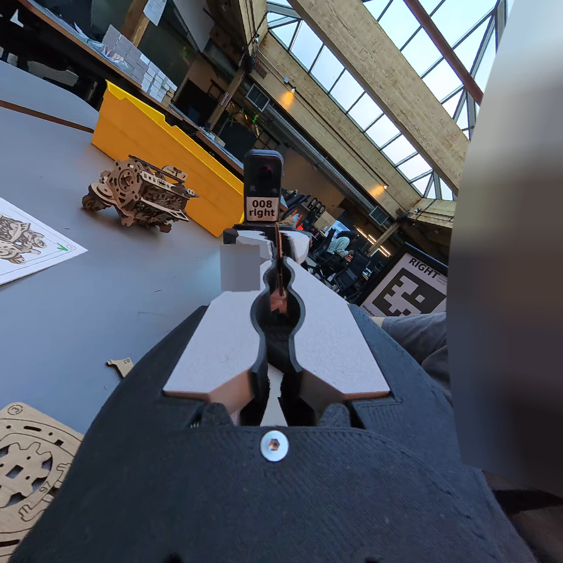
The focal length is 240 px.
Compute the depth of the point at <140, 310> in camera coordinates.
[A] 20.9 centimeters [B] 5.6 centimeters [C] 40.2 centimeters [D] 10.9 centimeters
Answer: A
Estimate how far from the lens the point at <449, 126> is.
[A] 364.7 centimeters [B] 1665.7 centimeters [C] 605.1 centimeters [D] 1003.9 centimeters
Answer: A
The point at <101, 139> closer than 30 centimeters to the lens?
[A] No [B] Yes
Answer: A
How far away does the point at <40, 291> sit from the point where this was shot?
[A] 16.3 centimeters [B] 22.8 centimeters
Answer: A
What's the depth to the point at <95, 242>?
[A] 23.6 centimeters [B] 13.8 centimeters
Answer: A
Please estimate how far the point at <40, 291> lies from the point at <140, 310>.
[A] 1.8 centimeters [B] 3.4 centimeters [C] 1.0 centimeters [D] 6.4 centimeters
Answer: D
